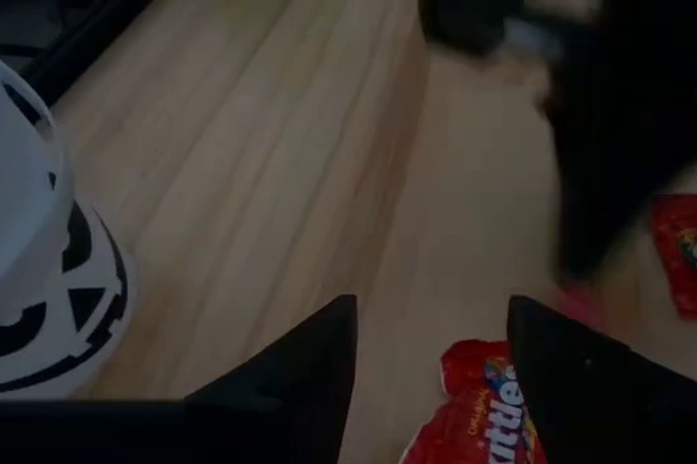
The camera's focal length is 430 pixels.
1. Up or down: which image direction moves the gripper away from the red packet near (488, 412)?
up
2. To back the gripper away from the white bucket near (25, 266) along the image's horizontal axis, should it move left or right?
right
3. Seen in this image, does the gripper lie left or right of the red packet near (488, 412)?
left
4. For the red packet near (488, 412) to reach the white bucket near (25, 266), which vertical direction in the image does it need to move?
up
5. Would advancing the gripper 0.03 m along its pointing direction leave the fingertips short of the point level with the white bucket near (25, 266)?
yes
